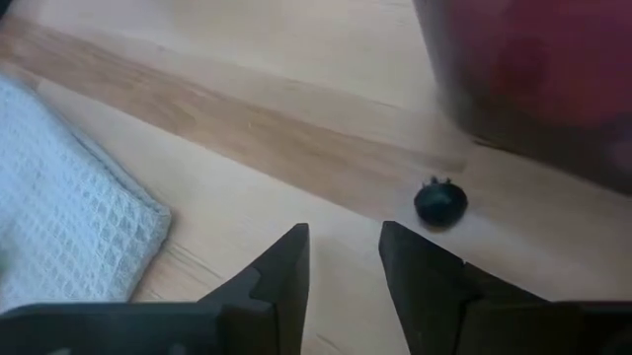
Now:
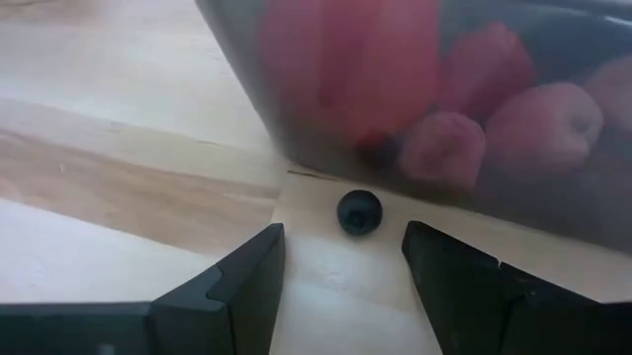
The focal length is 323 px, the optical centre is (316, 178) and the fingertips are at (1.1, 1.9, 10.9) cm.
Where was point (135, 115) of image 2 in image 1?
[310, 73]
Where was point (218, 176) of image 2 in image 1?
[393, 141]
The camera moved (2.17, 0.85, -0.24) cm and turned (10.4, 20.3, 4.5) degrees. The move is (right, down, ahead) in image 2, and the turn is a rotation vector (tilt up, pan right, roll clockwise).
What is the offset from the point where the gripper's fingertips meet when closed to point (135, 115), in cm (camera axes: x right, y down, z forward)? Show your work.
Match in image 1: (310, 73)
Lens distortion: small
Corrected for the turn = (310, 73) rotated by (-10.4, -20.3, -4.5) degrees = (186, 135)
Disparity in x = 186 - 135 = 51 px
Pixels from centre = 186 - 316 = -130 px
Depth = (focal length × move right - pixels from centre × move ahead) / disparity = (323 × 2.17 - (-130) × (-0.24)) / 51 = (700.91 - 31.2) / 51 = 669.71 / 51 = 13.1 cm
Right of the camera = (x - centre x) × depth / focal length = (135 - 316) × 13.1 / 323 = -7.3 cm
Down from the camera = (y - centre y) × depth / focal length = (115 - 178) × 13.1 / 323 = -2.6 cm
From the fingertips = (right, down, depth) - fingertips = (-7.3, -2.6, 13.1) - (1.1, 1.9, 10.9) = (-8.4, -4.5, 2.2) cm
Would closing now pinch that exact spot? no
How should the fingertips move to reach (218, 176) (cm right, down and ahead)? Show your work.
Match in image 1: (393, 141)
Lens distortion: small
Corrected for the turn = (393, 141) rotated by (-10.4, -20.3, -4.5) degrees = (276, 199)
Disparity in x = 276 - 218 = 58 px
Pixels from centre = 276 - 316 = -40 px
Depth = (focal length × move right - pixels from centre × move ahead) / disparity = (323 × 2.17 - (-40) × (-0.24)) / 58 = (700.91 - 9.6) / 58 = 691.31 / 58 = 11.9 cm
Right of the camera = (x - centre x) × depth / focal length = (218 - 316) × 11.9 / 323 = -3.6 cm
Down from the camera = (y - centre y) × depth / focal length = (176 - 178) × 11.9 / 323 = -0.1 cm
From the fingertips = (right, down, depth) - fingertips = (-3.6, -0.1, 11.9) - (1.1, 1.9, 10.9) = (-4.7, -2.0, 1.0) cm
Would closing now pinch that exact spot? no
